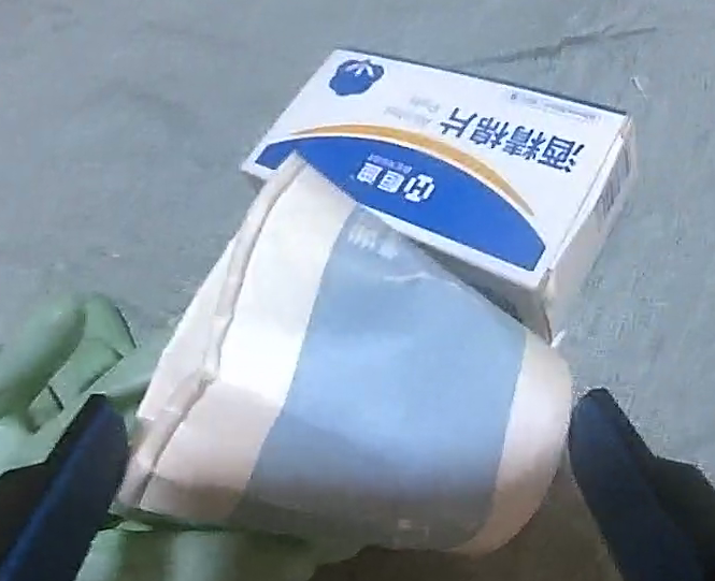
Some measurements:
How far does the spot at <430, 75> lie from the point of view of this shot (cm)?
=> 18.5 cm.
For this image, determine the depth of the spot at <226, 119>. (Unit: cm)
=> 26.8 cm.
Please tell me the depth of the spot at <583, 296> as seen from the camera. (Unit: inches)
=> 6.8 in.
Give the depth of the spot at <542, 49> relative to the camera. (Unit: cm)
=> 23.0 cm.
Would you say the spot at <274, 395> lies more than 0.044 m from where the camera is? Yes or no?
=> Yes.
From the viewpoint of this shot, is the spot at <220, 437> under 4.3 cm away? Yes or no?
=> No.
